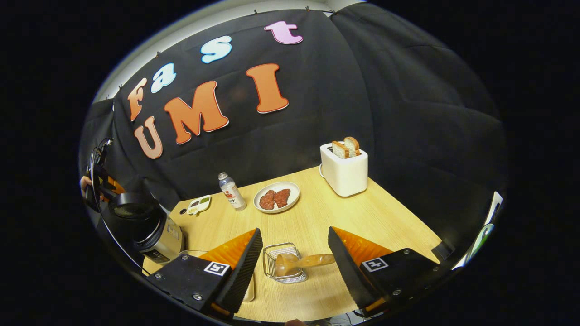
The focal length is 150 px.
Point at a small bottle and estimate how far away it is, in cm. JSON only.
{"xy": [228, 187], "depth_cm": 53.1}
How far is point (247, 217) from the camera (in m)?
0.527
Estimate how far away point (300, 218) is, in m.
0.456
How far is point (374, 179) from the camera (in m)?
0.877
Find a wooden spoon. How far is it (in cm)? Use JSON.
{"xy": [288, 264], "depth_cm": 20.5}
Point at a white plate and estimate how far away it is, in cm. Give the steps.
Location: (284, 184)
Edges: (253, 204), (299, 191)
Size in the image = √((299 - 253)² + (204 - 191)²) = 48 px
Real size ≈ 20.3 cm
Distance from the camera = focal length × real size / size in the image = 150 × 20.3 / 48 = 63.4 cm
